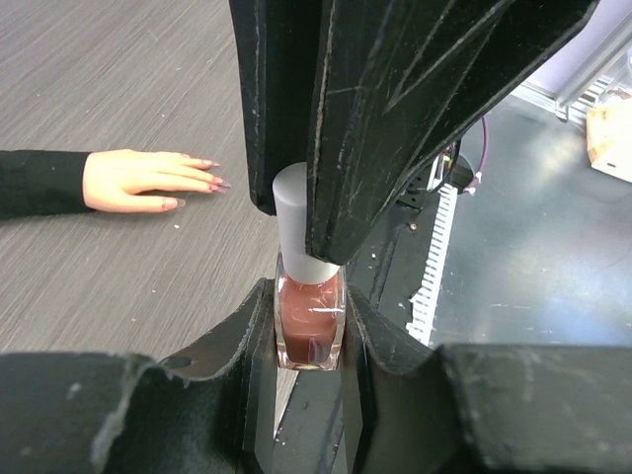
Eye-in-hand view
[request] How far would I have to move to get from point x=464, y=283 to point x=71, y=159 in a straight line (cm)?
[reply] 47.6
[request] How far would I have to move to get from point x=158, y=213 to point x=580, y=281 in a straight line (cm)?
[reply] 56.8
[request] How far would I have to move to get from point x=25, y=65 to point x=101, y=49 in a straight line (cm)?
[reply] 9.6
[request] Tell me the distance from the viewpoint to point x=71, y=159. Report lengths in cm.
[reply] 40.2
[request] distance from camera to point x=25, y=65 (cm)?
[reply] 50.2
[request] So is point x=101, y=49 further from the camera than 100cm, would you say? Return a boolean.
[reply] false
